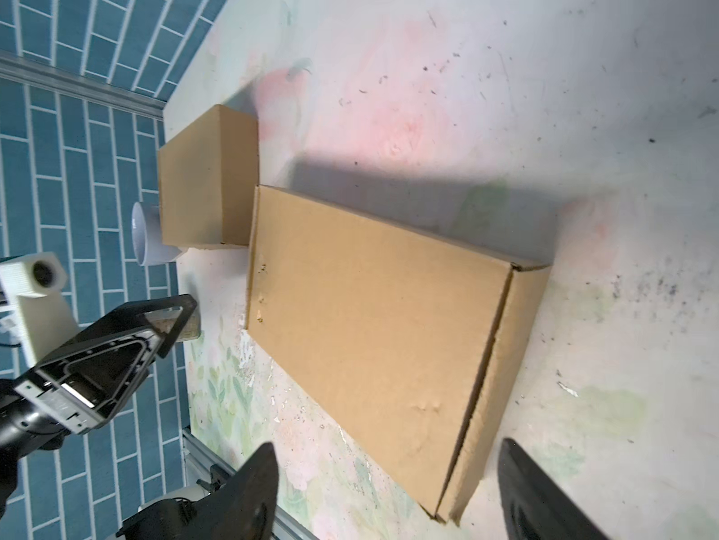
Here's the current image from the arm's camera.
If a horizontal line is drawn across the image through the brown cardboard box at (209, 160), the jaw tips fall below it.
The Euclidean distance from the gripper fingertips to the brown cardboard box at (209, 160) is 0.44 m.
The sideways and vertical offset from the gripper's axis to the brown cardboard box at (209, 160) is 0.23 m left and 0.04 m up.
